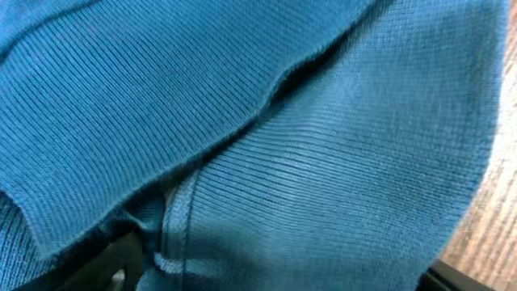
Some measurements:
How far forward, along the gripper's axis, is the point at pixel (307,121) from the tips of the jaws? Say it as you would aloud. Fifteen millimetres.
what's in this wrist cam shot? A close-up of folded blue ribbed fabric on a brown wood-grain surface, with dark gripper parts at the bottom edge.
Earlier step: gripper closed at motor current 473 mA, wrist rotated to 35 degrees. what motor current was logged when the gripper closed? 473 mA
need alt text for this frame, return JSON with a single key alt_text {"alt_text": "Close-up of rumpled, ribbed cloth on a wood-grain surface"}
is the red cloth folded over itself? Yes, but it's blue, not red
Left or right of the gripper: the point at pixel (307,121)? Right.
